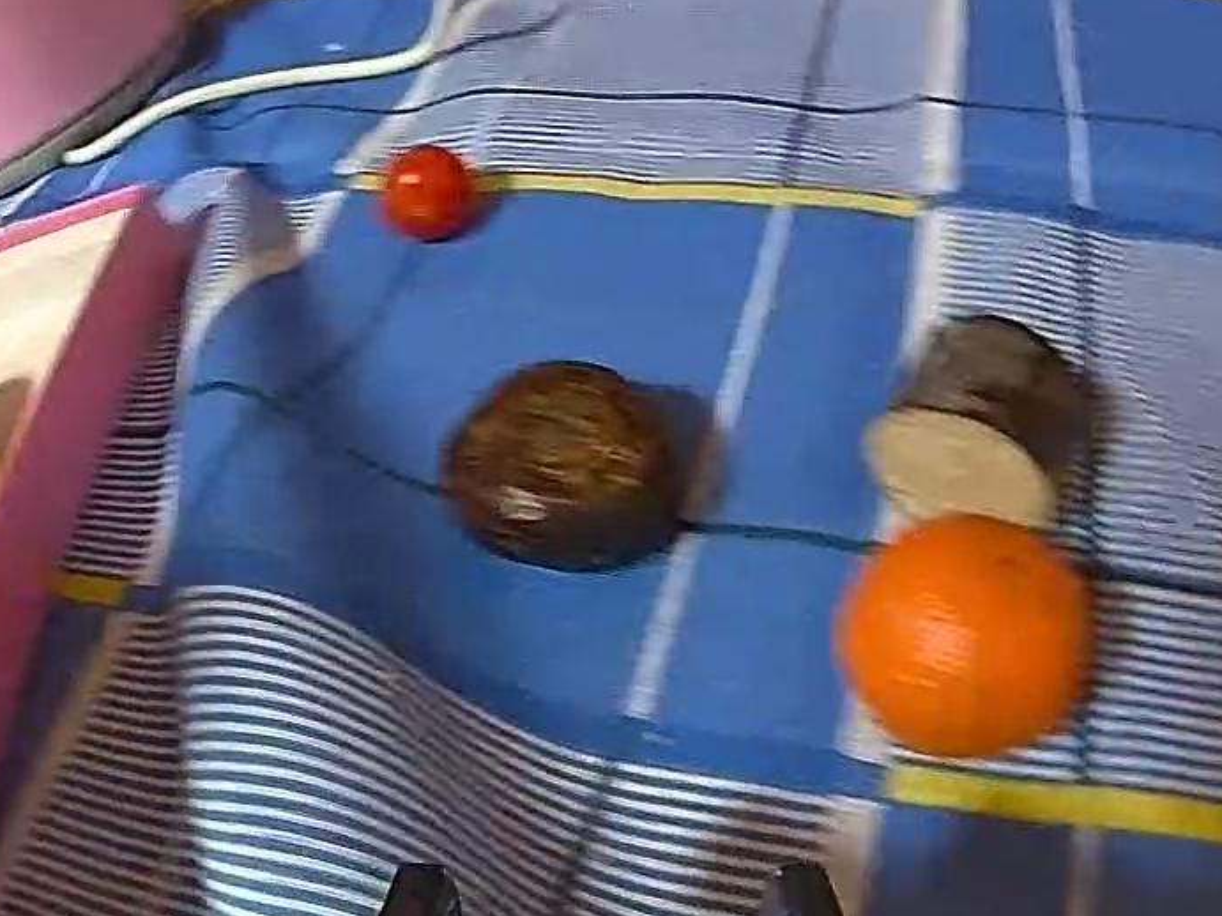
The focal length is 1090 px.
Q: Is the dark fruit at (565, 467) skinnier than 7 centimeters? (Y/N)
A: Y
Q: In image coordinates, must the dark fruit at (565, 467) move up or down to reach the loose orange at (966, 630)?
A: Down
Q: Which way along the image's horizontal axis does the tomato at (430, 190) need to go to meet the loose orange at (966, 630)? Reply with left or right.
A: Right
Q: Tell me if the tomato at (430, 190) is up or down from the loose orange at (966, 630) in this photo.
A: Up
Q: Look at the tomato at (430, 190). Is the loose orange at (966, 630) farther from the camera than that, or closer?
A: Closer
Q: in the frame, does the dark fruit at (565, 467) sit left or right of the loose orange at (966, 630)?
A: Left
